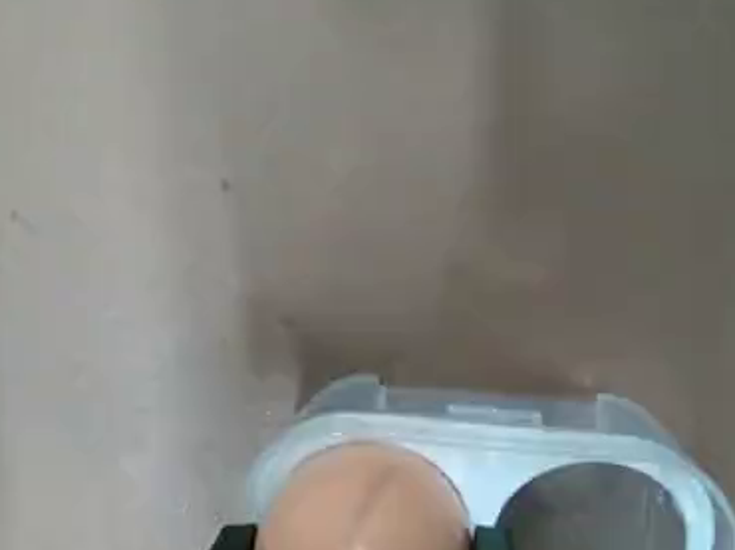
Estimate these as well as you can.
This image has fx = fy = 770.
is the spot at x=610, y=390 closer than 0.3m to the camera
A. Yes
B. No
A
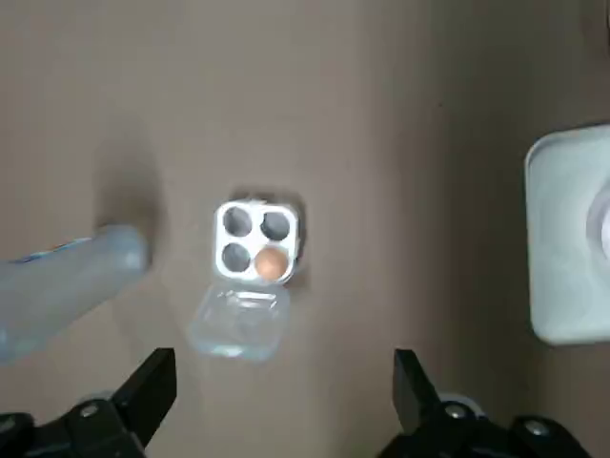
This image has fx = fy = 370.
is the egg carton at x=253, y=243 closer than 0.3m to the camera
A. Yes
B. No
B
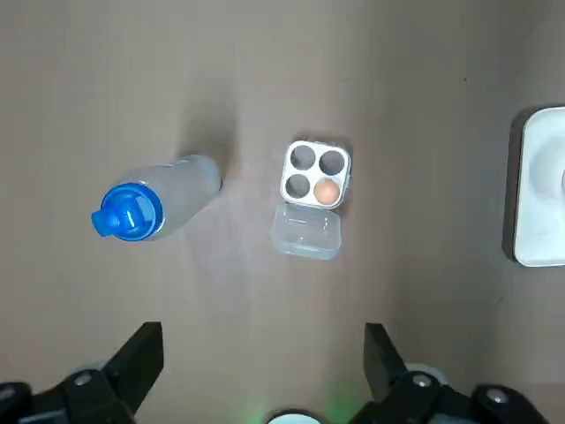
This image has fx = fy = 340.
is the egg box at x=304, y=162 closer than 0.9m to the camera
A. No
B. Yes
B
